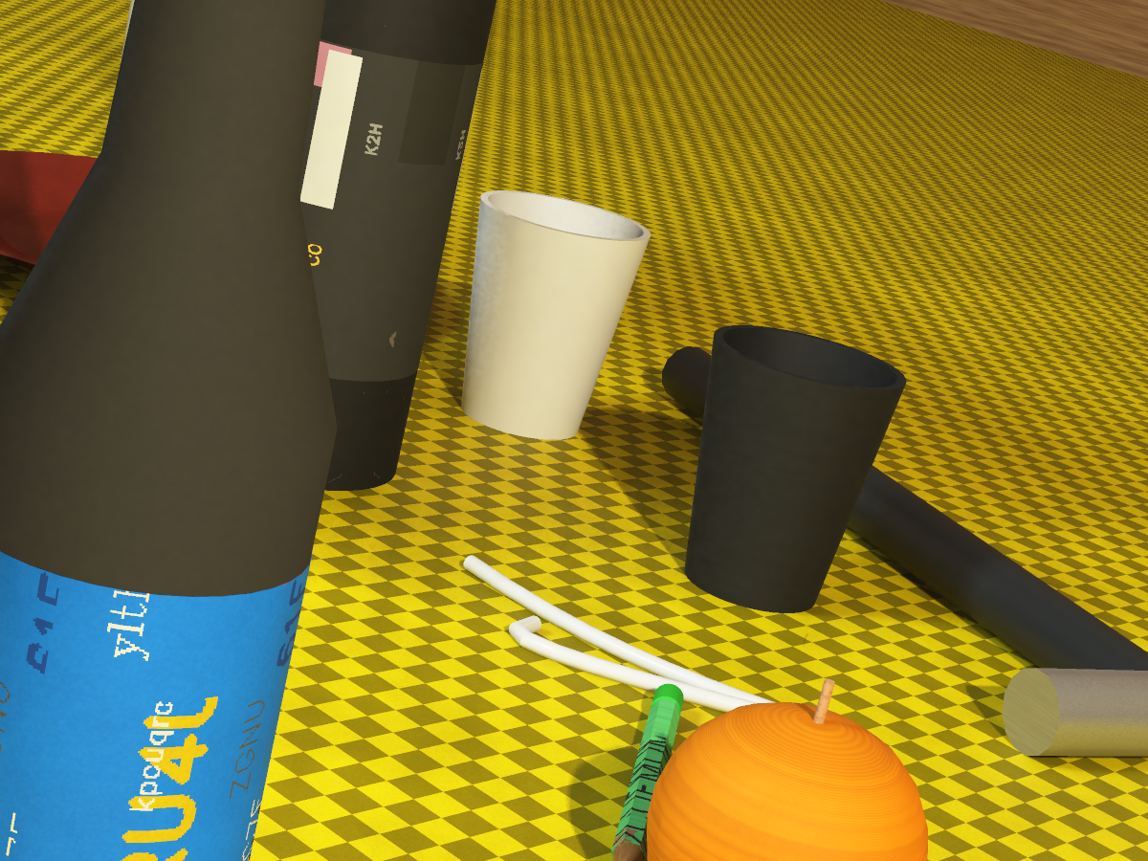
Which one is closer up, the cup at pixel x=543, y=309 or the surface at x=279, y=201?
the surface at x=279, y=201
the depth at the surface at x=564, y=172?
57.9 inches
Checking: how far is the surface at x=1021, y=485 from my camera right now?
38.9 inches
Of the two, the surface at x=33, y=376 and the surface at x=1019, y=245, which one is farther back?
the surface at x=1019, y=245
I'm wondering how far the surface at x=814, y=74 is from the cup at pixel x=543, y=309.
60.9 inches
Need the closer of the surface at x=21, y=564 and the surface at x=814, y=74 to the camera.
the surface at x=21, y=564
I want to know how far the surface at x=33, y=376 is from the surface at x=1019, y=245.
51.8 inches
